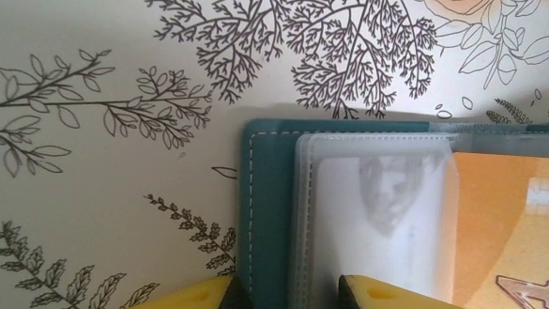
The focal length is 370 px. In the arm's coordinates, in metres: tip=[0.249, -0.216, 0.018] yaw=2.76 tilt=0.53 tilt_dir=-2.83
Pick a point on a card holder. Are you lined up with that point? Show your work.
Card holder: at (375, 195)
Spot straight below the gripper: (288, 292)
Offset right in the image ~ 0.024 m
Offset up in the image ~ 0.023 m
Image right, in the arm's axes = (cos(yaw), sin(yaw)) = (cos(2.76), sin(2.76)) = (-0.928, 0.372)
Image up, in the arm's axes = (-sin(yaw), cos(yaw)) = (-0.372, -0.928)
Move = offset right * image right + offset up * image up = 0.024 * (-0.928, 0.372) + 0.023 * (-0.372, -0.928) = (-0.031, -0.012) m
New position = tip + move = (0.249, -0.216) + (-0.031, -0.012) = (0.218, -0.228) m
Distance to move = sqrt((-0.031)**2 + (-0.012)**2) = 0.033 m
Lined up (within 0.02 m)? 0.033 >= 0.02, so no
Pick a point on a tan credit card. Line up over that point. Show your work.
Tan credit card: at (517, 242)
Spot straight below the gripper: (288, 292)
Offset right in the image ~ 0.060 m
Offset up in the image ~ 0.009 m
Image right, in the arm's axes = (cos(yaw), sin(yaw)) = (cos(2.76), sin(2.76)) = (-0.928, 0.372)
Image up, in the arm's axes = (-sin(yaw), cos(yaw)) = (-0.372, -0.928)
Move = offset right * image right + offset up * image up = 0.060 * (-0.928, 0.372) + 0.009 * (-0.372, -0.928) = (-0.059, 0.014) m
New position = tip + move = (0.249, -0.216) + (-0.059, 0.014) = (0.190, -0.202) m
Distance to move = sqrt((-0.059)**2 + 0.014**2) = 0.061 m
Lined up already (within 0.02 m)? 0.061 >= 0.02, so no
